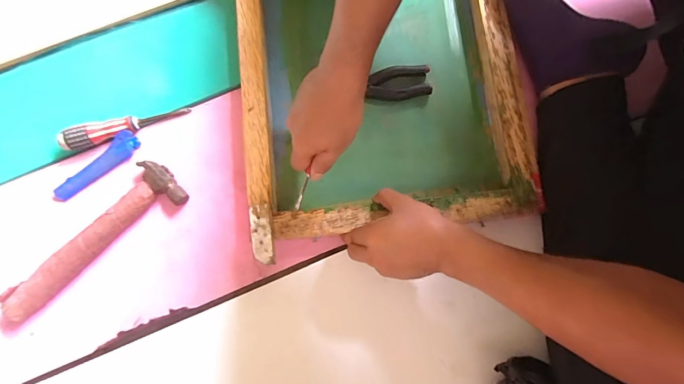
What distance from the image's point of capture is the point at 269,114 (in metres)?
0.52

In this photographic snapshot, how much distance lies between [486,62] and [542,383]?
1.346ft

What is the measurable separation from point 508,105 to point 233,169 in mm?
382

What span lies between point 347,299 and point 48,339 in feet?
1.29

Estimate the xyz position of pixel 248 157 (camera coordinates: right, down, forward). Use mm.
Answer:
(-124, -46, 499)

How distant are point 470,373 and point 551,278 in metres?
0.20

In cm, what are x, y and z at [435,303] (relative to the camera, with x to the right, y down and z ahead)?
(12.3, 14.5, 49.3)

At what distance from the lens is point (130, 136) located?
20.95 inches

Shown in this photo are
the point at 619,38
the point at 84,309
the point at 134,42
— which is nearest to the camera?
the point at 619,38

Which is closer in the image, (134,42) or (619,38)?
(619,38)

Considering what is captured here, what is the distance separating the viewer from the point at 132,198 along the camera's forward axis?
502mm

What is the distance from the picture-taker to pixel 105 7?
685 mm

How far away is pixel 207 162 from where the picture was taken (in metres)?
0.54

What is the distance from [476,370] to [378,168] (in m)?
0.29

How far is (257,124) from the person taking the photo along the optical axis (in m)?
0.51

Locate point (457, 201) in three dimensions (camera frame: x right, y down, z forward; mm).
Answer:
(147, 12, 480)

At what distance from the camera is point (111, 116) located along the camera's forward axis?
532 millimetres

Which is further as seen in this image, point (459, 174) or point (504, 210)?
point (459, 174)

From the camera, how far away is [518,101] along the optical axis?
501 millimetres

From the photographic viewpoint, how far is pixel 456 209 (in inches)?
18.83

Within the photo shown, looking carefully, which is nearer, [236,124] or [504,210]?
[504,210]

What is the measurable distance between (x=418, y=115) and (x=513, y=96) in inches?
4.95

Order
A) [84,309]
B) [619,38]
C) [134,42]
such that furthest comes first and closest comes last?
[134,42]
[84,309]
[619,38]
